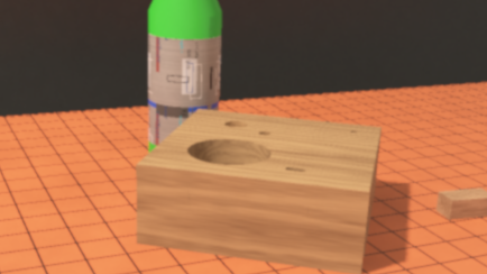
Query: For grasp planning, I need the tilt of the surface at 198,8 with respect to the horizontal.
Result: About 66 degrees.
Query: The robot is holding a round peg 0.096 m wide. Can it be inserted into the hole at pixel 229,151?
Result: No.
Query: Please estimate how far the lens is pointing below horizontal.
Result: About 17 degrees.
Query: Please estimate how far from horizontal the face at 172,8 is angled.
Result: About 66 degrees.
